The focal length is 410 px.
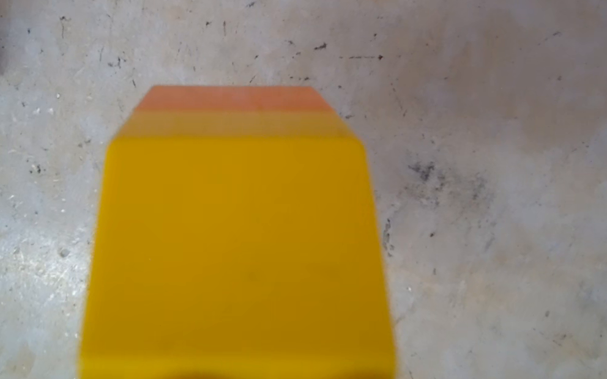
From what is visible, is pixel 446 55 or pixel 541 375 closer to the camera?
pixel 446 55

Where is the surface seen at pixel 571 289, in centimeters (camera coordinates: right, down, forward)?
(12.6, 4.3, 23.5)

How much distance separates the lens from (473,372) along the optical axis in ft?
0.787

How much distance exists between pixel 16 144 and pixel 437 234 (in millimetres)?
228

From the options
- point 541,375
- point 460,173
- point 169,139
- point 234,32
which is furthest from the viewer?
point 541,375

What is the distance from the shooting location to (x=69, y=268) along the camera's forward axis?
0.712 ft

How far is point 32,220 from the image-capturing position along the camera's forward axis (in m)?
0.211

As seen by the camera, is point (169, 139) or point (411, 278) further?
point (411, 278)

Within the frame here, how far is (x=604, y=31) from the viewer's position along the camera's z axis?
0.700 ft

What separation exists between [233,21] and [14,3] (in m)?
0.121

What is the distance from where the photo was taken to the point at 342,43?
0.674 ft

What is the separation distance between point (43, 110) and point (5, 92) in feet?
0.080

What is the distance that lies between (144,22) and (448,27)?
152 mm

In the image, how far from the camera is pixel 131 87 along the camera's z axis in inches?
7.92

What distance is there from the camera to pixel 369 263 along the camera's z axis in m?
0.065

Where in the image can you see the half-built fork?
(239,269)

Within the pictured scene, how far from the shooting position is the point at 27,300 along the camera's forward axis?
8.62 inches

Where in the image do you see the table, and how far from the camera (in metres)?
[525,186], 0.224 metres

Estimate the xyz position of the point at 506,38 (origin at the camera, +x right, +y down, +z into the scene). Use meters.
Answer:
(0.094, -0.069, 0.211)
